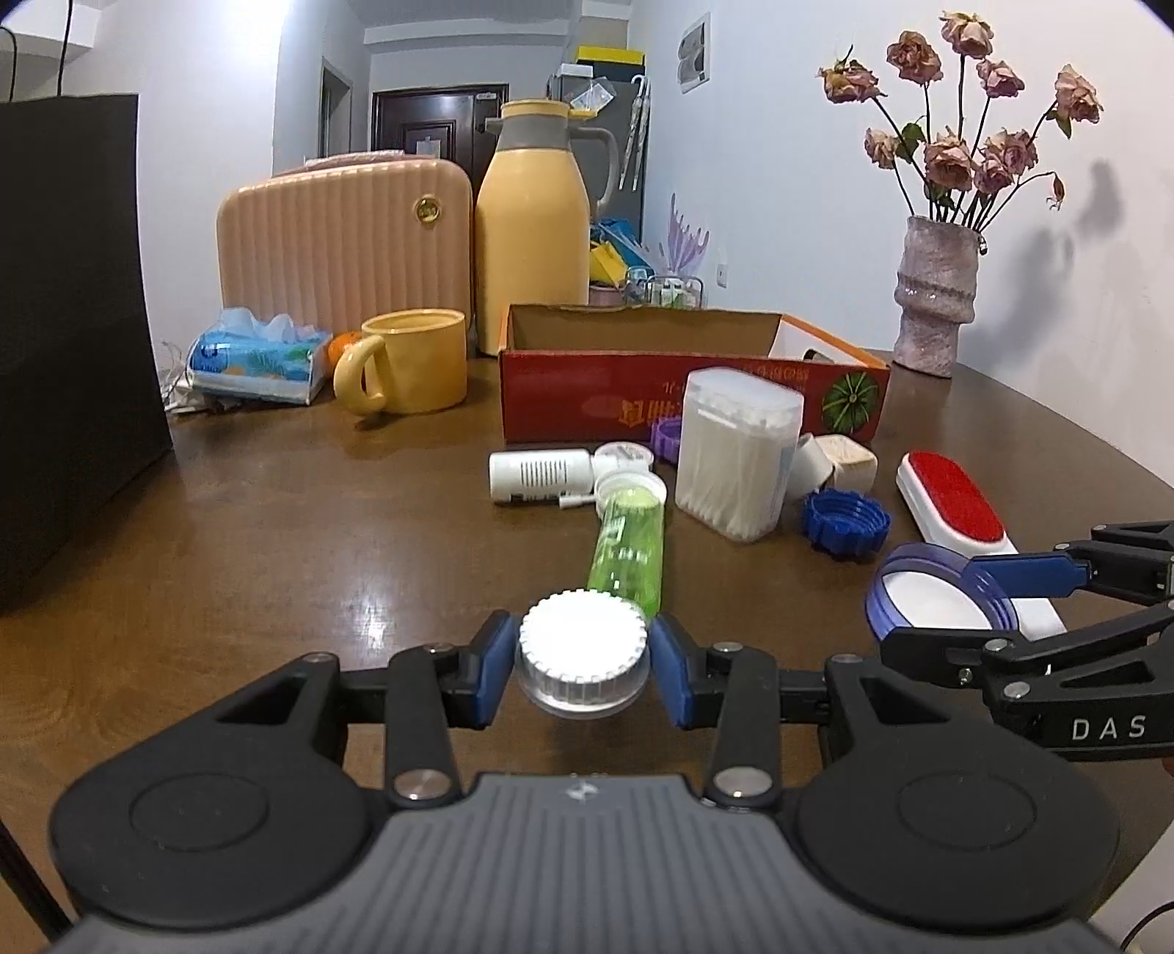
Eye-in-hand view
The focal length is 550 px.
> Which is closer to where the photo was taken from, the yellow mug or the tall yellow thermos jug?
The yellow mug.
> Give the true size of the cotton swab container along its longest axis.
~3.5 inches.
